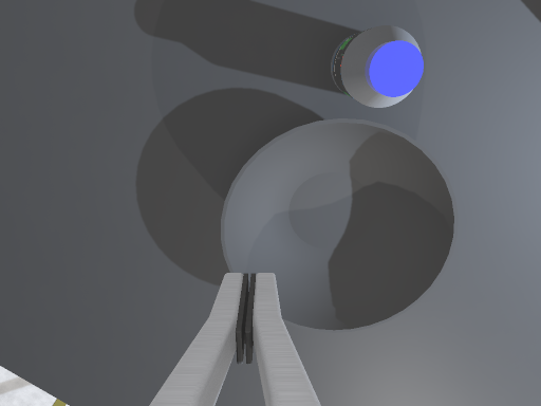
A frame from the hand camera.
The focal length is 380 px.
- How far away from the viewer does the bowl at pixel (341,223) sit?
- 36.5 cm
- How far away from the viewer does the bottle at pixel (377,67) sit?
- 21.4 cm
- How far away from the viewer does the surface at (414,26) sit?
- 30.6 cm
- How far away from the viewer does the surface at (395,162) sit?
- 32.2 cm
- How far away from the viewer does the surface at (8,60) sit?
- 32.8 cm
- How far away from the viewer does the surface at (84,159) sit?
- 35.7 cm
